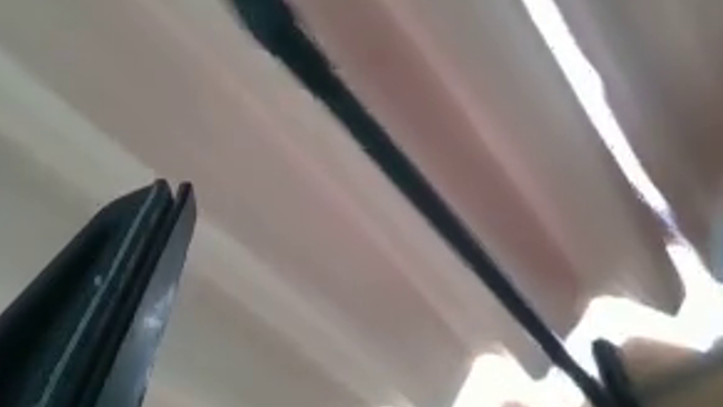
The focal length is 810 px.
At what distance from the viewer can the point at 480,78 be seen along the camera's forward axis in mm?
789

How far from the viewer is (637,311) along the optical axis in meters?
1.092

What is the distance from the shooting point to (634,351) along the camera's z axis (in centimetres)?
110.2

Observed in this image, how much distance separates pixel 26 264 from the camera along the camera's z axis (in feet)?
2.711

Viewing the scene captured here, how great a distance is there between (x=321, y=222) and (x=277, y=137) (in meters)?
0.132

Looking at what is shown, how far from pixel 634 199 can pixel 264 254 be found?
435 mm

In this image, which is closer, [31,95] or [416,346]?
[31,95]

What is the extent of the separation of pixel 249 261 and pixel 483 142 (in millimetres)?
282

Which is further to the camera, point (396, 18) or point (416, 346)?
point (416, 346)

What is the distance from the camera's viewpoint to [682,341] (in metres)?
1.066

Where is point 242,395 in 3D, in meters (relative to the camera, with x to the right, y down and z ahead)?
(-0.153, 0.249, 1.043)

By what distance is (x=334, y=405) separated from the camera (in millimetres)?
1111

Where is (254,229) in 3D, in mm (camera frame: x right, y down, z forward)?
(-112, 28, 861)

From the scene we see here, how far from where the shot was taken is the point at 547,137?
0.853 metres

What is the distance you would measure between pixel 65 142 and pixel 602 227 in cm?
61.0

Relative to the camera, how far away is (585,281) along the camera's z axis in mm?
1014

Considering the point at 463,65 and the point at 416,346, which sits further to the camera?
the point at 416,346

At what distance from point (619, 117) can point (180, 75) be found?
446 mm

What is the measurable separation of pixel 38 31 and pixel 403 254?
1.498 ft

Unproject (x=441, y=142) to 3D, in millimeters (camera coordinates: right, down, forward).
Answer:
(82, -63, 827)

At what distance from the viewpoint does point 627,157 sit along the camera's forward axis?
2.883ft
